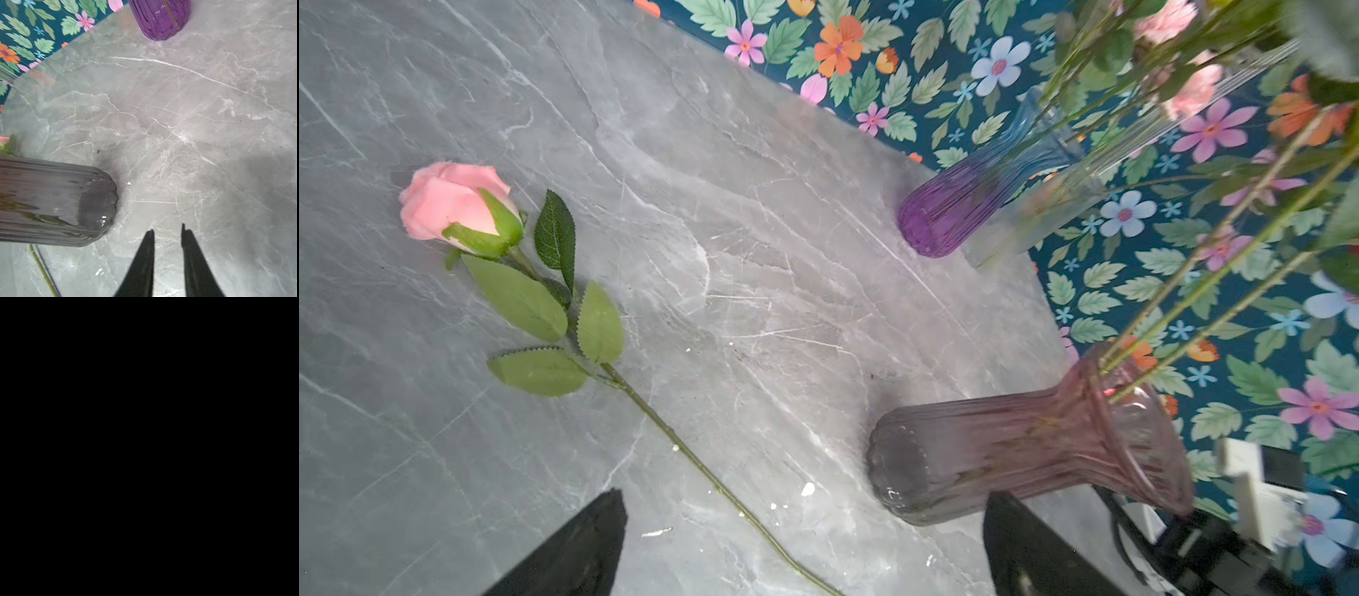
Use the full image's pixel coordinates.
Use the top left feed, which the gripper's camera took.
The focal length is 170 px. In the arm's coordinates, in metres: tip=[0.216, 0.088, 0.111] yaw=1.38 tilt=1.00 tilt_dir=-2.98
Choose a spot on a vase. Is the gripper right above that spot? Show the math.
Vase: pixel (22, 200)
Going straight down, the gripper lands at: (212, 233)
Gap right in the picture ≈ -0.163 m
Gap up in the picture ≈ 0.030 m
Picture right, in the arm's axes = (cos(yaw), sin(yaw)) = (cos(1.38), sin(1.38)) = (0.190, 0.982)
Picture up, in the arm's axes = (-sin(yaw), cos(yaw)) = (-0.982, 0.190)
Move = gap right * picture right + gap up * picture up = -0.163 * (0.190, 0.982) + 0.030 * (-0.982, 0.190) = (-0.060, -0.154) m
New position = tip + move = (0.216, 0.088) + (-0.060, -0.154) = (0.156, -0.066) m
Length of the move = sqrt((-0.060)^2 + (-0.154)^2) = 0.165 m
Lined up (within 0.02 m)? 0.165 >= 0.02, so no
